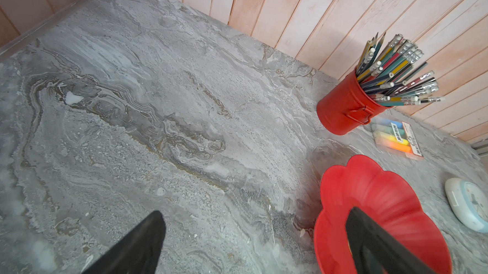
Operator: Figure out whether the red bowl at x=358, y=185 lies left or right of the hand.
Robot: right
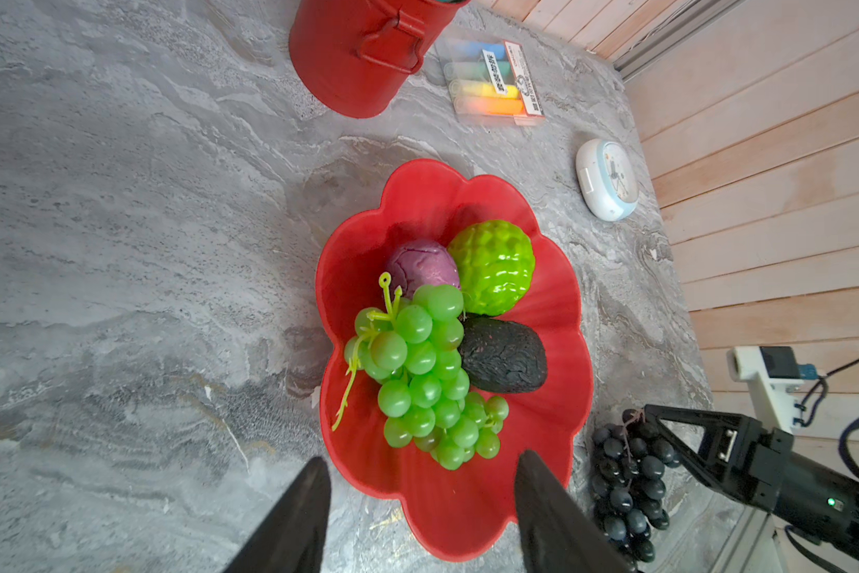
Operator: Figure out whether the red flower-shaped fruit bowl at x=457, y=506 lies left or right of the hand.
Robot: right
